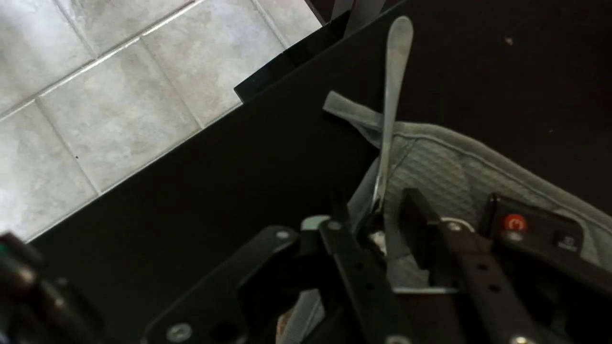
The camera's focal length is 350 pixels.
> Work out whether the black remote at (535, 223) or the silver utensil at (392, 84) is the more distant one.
The silver utensil
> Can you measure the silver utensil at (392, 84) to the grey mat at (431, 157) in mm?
43 millimeters
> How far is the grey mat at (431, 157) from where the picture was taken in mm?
172 millimeters
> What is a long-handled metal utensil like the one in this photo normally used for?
It is normally used for eating or serving food.
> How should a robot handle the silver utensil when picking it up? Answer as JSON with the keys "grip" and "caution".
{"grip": "close firmly around the slim handle", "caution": "smooth metal can slip or rotate, so lift slowly"}
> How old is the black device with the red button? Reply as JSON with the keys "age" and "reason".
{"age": null, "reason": "I can't tell its age from a photo"}
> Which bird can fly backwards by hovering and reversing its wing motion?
The hummingbird can fly backwards.
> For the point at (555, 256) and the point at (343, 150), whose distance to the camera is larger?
The point at (343, 150)
